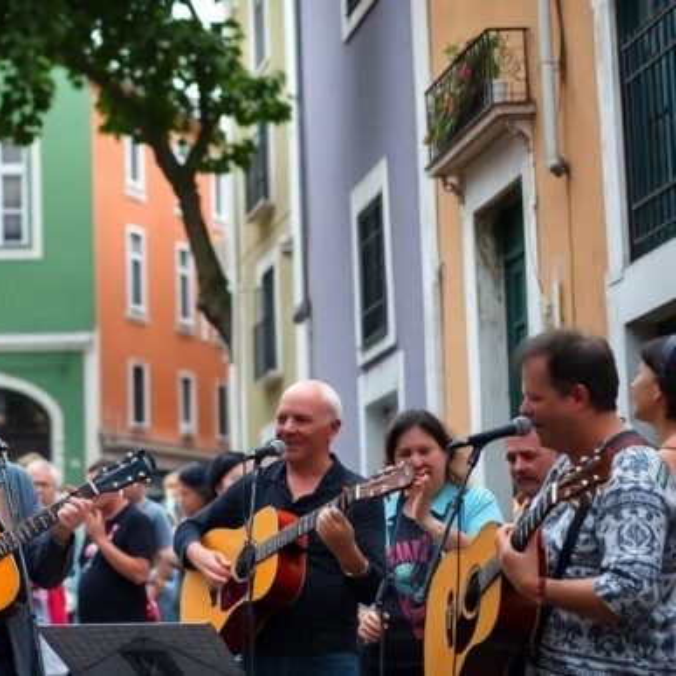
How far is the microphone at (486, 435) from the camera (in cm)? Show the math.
Edge pixels: (448, 447), (532, 422)
Actual span parallel to the image plane ≈ 30.2 cm
Apparent span = √((532 − 448)² + (447 − 422)²) = 88 px
Focal length ≈ 2440 px
Depth = focal length × actual span / apparent span = 2440 × 30.2 / 88 = 837.4 cm
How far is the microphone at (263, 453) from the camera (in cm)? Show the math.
Edge pixels: (245, 459), (285, 445)
Actual span parallel to the image plane ≈ 17.3 cm
Apparent span = √((285 − 245)² + (459 − 445)²) = 42 px
Depth = focal length × actual span / apparent span = 2440 × 17.3 / 42 = 1005.0 cm
